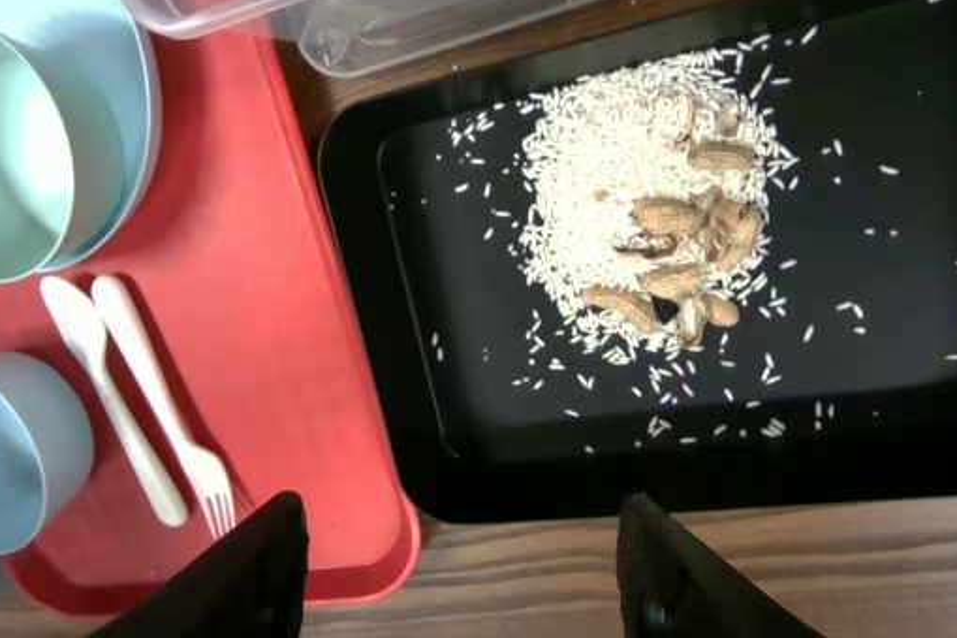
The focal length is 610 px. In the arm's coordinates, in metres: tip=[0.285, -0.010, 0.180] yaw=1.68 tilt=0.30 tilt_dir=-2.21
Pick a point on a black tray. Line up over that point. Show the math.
Black tray: pixel (944, 428)
Going straight down, the gripper lands at: (554, 283)
Error right in the picture ~ 0.160 m
Error up in the picture ~ -0.051 m
Picture right, in the arm's axes = (cos(yaw), sin(yaw)) = (cos(1.68), sin(1.68)) = (-0.109, 0.994)
Picture up, in the arm's axes = (-sin(yaw), cos(yaw)) = (-0.994, -0.109)
Move = error right * picture right + error up * picture up = 0.160 * (-0.109, 0.994) + (-0.051) * (-0.994, -0.109) = (0.033, 0.165) m
Goal = tip + move = (0.285, -0.010) + (0.033, 0.165) = (0.318, 0.155) m
Distance to move = sqrt(0.033**2 + 0.165**2) = 0.168 m
Lined up to begin with (within 0.02 m)? 0.168 >= 0.02, so no
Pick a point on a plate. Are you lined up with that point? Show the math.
Plate: pixel (46, 0)
Going straight down, the gripper lands at: (554, 283)
Error right in the picture ~ -0.253 m
Error up in the picture ~ 0.127 m
Picture right, in the arm's axes = (cos(yaw), sin(yaw)) = (cos(1.68), sin(1.68)) = (-0.109, 0.994)
Picture up, in the arm's axes = (-sin(yaw), cos(yaw)) = (-0.994, -0.109)
Move = error right * picture right + error up * picture up = -0.253 * (-0.109, 0.994) + 0.127 * (-0.994, -0.109) = (-0.099, -0.265) m
Goal = tip + move = (0.285, -0.010) + (-0.099, -0.265) = (0.186, -0.275) m
Distance to move = sqrt((-0.099)**2 + (-0.265)**2) = 0.283 m
Lined up (within 0.02 m)? 0.283 >= 0.02, so no
